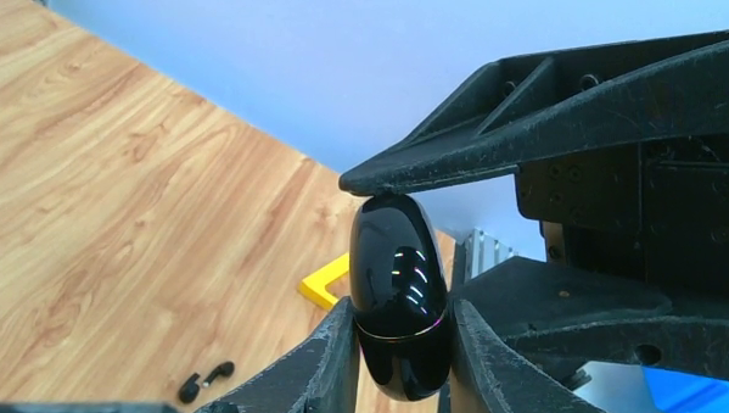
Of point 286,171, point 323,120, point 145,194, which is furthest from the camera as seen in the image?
point 323,120

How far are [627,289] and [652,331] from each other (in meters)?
0.019

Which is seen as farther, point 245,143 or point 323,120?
point 323,120

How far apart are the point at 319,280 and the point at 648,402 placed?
55.4cm

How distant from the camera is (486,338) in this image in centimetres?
10.8

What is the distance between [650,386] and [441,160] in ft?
2.706

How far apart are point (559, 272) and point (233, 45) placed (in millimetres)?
694

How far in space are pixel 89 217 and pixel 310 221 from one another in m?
0.251

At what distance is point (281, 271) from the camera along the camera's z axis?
60.4 centimetres

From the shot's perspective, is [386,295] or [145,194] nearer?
[386,295]

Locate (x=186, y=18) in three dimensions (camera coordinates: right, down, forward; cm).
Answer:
(-24.4, -25.8, 77.1)

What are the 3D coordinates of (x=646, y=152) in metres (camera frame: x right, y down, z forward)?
(0.085, -0.016, 0.152)

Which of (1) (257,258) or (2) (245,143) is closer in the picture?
(1) (257,258)

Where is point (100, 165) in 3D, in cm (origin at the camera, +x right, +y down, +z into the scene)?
(-28.2, -4.3, 59.3)

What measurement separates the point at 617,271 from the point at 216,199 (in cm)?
53.0

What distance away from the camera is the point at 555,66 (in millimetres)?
163

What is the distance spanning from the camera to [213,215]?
0.619 meters

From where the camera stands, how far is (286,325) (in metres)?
0.553

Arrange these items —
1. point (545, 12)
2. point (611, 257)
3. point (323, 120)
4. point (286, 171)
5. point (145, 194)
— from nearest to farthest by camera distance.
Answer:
point (611, 257)
point (145, 194)
point (545, 12)
point (286, 171)
point (323, 120)

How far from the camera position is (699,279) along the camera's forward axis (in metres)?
0.150

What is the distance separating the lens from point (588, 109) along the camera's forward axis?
13.0 centimetres

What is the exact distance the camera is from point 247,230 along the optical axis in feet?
2.048

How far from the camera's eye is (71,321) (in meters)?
0.458
